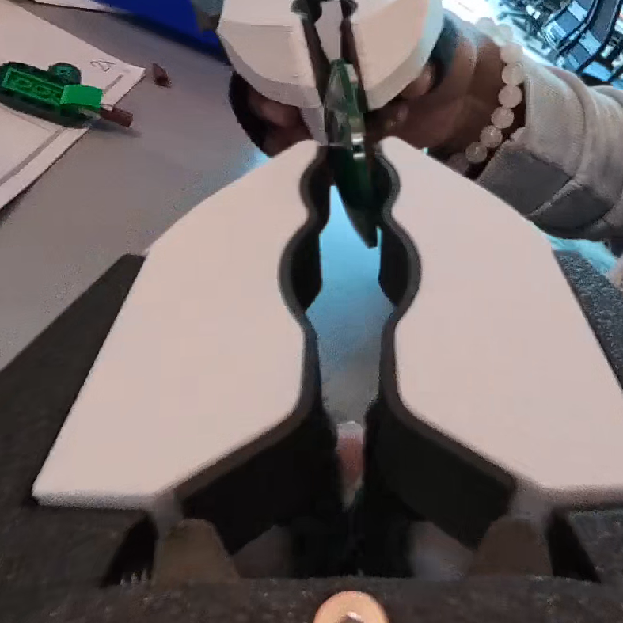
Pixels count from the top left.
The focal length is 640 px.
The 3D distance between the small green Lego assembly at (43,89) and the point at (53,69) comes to 0.032 metres.
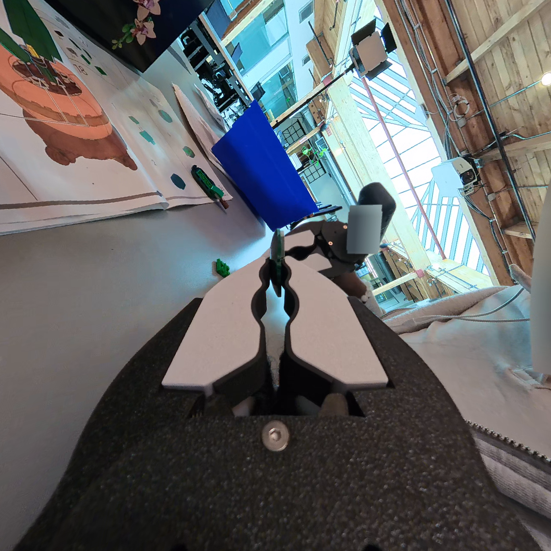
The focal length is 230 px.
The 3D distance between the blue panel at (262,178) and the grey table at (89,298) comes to 0.361 metres.
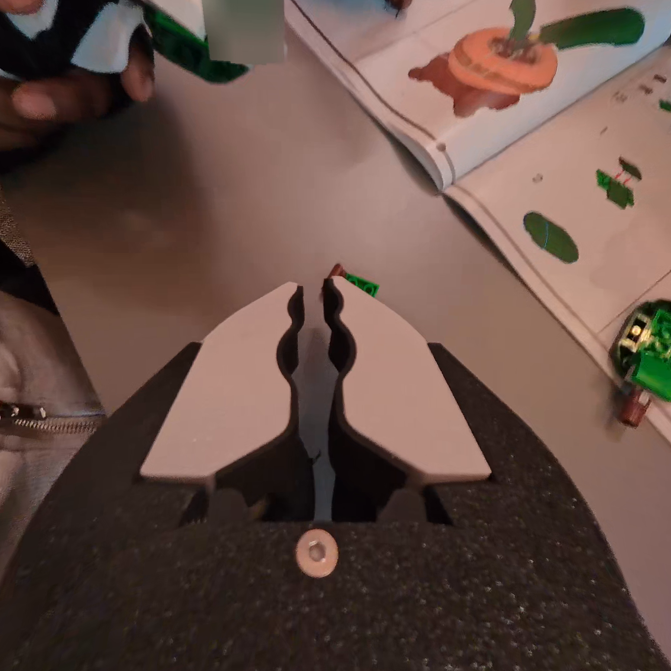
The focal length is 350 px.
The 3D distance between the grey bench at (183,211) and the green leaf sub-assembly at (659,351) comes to 0.228 metres.
